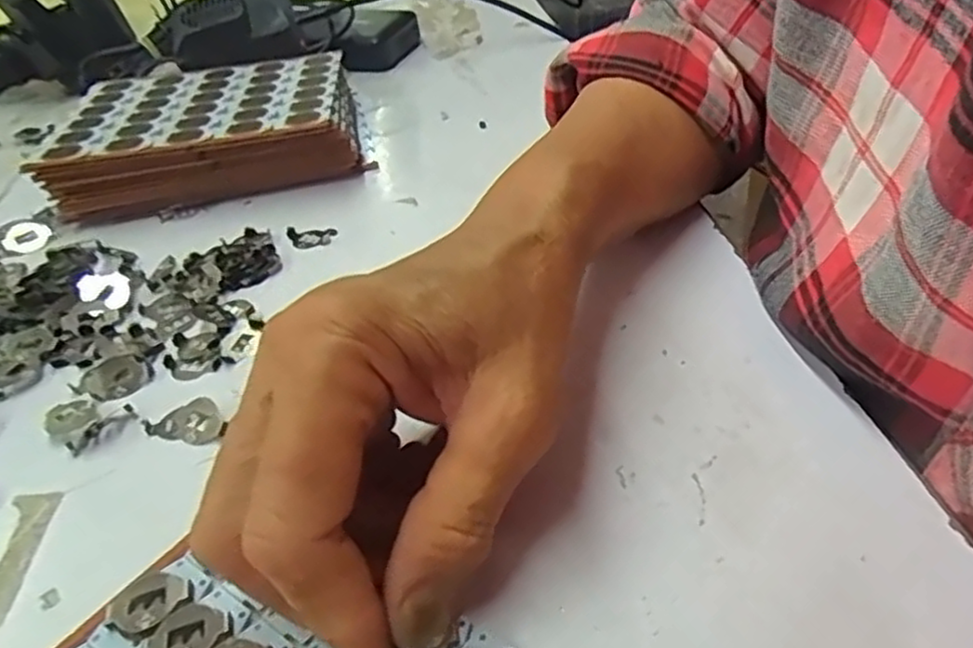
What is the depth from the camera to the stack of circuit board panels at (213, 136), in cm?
41.4
